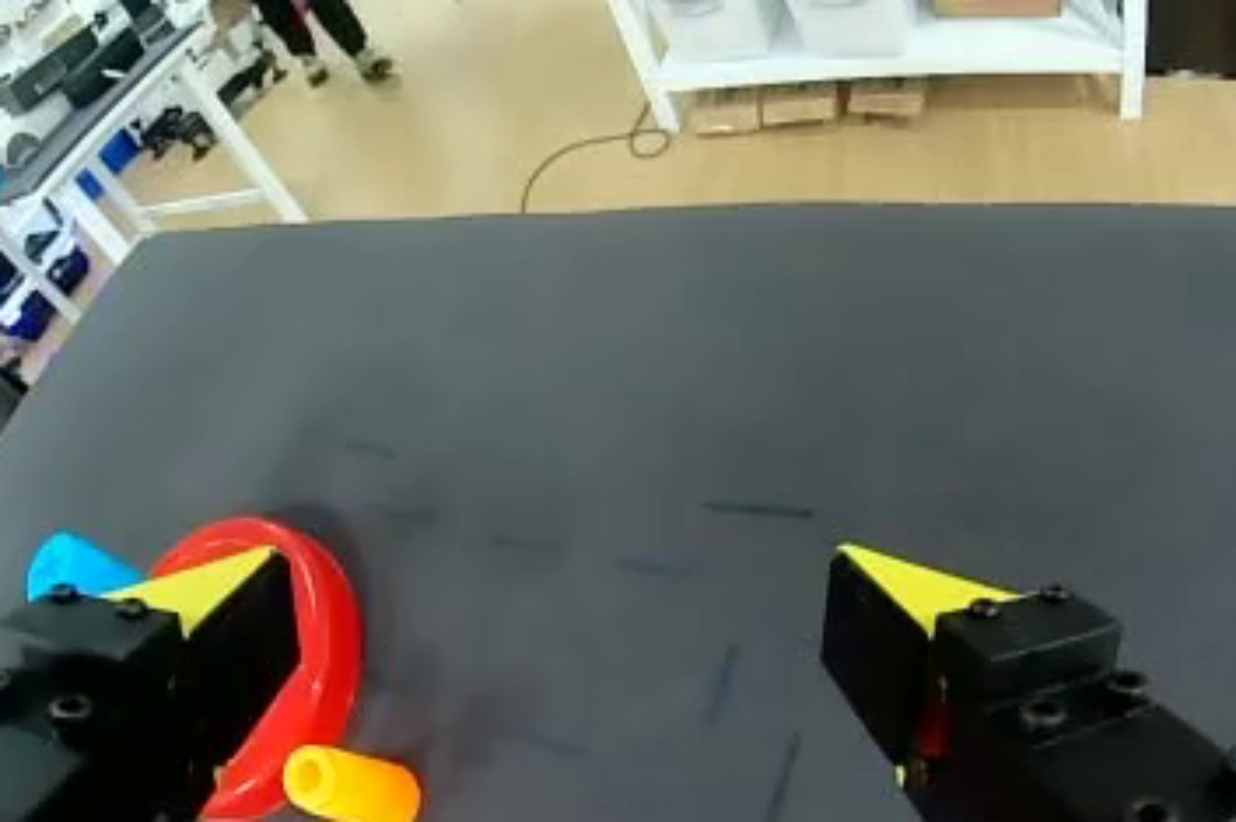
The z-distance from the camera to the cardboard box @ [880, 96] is 1.406 meters.
